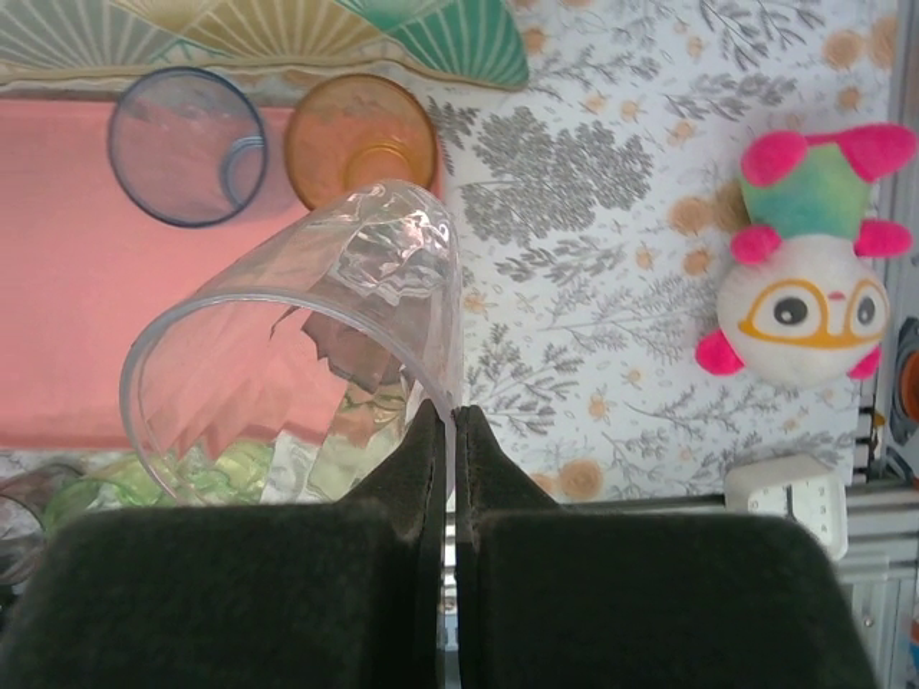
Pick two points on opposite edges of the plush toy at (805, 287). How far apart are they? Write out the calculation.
Real span ~ 19.1 cm
Edge pixels: (782, 386), (842, 131)
Span in the image = sqrt((842 - 782)**2 + (386 - 131)**2) = 262 px
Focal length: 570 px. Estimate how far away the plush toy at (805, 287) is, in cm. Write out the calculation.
Depth = focal length * real span / span in the image = 570 * 19.1 / 262 = 41.6 cm
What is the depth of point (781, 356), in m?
0.41
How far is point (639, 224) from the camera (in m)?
0.46
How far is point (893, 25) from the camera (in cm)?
44.5
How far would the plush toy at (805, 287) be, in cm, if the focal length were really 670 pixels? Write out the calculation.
Depth = focal length * real span / span in the image = 670 * 19.1 / 262 = 48.8 cm
